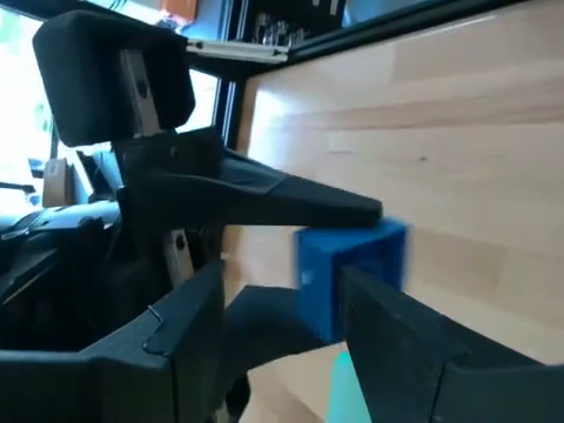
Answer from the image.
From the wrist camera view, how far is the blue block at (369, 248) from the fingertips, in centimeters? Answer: About 3 centimeters.
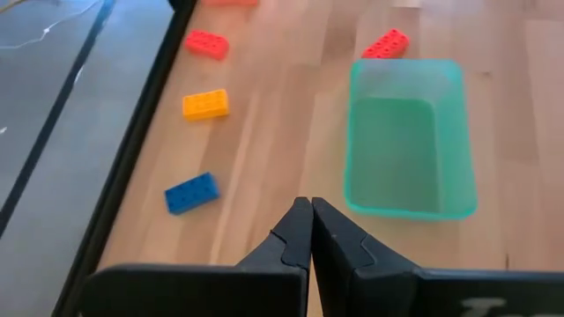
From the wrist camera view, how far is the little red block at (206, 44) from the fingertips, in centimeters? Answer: About 43 centimeters.
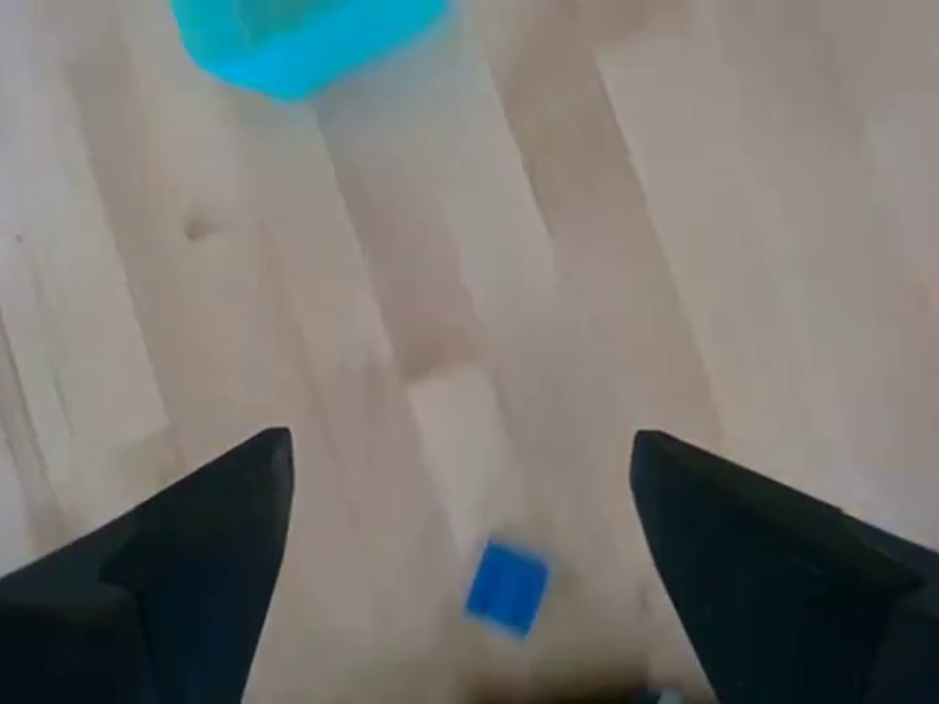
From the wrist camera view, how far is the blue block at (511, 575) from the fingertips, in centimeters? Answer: About 23 centimeters.
